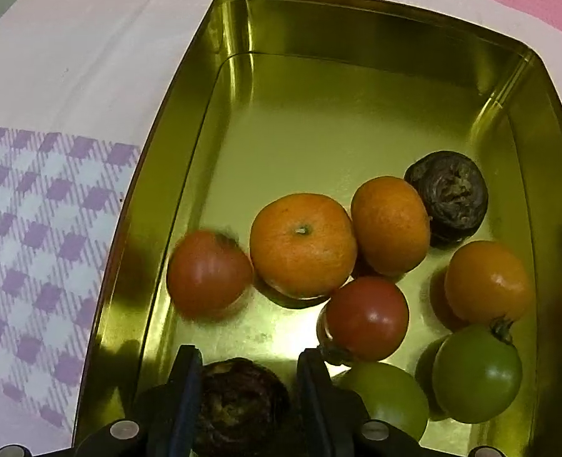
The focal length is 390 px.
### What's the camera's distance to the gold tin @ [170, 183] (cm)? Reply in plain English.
The z-distance from the camera to the gold tin @ [170, 183] is 15.2 centimeters.

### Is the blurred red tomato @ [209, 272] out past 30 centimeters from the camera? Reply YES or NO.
NO

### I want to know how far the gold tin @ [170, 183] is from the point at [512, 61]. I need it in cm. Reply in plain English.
Taking depth into account, the gold tin @ [170, 183] and the point at [512, 61] are 18.9 centimeters apart.

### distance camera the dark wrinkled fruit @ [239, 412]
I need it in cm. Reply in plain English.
The estimated depth of the dark wrinkled fruit @ [239, 412] from the camera is 11.0 centimeters.

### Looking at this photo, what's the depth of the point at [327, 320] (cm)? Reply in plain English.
The estimated depth of the point at [327, 320] from the camera is 13.2 centimeters.

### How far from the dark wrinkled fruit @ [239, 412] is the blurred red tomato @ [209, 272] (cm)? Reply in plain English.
Between the blurred red tomato @ [209, 272] and the dark wrinkled fruit @ [239, 412], the distance is 4.7 centimeters.

